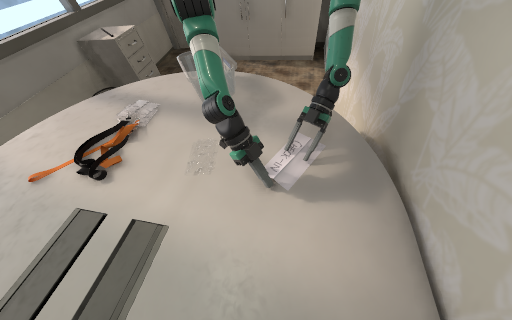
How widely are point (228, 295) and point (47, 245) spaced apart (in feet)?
1.68

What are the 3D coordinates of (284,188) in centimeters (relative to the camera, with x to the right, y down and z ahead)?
(8.2, 8.2, 52.4)

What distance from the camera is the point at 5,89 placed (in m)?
1.33

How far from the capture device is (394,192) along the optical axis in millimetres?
488

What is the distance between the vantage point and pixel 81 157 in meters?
0.67

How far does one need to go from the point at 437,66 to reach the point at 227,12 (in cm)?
252.3

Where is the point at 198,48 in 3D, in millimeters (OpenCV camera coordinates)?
(-127, -246, 399)

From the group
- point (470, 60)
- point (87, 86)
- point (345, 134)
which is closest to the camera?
point (470, 60)

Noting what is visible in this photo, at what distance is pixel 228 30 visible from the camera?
2.38 m

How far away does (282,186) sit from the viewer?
1.726ft

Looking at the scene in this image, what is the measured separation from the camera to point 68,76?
1701mm

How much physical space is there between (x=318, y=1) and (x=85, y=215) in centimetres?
266.0

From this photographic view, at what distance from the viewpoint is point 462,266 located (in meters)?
0.31

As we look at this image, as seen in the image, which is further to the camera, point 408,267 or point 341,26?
point 341,26

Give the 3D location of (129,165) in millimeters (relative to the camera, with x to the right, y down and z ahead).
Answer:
(-440, 19, 630)

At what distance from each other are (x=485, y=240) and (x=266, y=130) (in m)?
0.56

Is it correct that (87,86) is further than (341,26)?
Yes

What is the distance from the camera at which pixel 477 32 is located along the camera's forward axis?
0.33 metres

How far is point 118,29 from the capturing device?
6.011 feet

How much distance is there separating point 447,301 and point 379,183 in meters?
0.26

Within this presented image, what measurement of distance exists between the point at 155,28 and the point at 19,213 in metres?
3.15

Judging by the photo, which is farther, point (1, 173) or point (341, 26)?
point (1, 173)

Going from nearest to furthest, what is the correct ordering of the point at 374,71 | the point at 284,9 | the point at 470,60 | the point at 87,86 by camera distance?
the point at 470,60, the point at 374,71, the point at 87,86, the point at 284,9
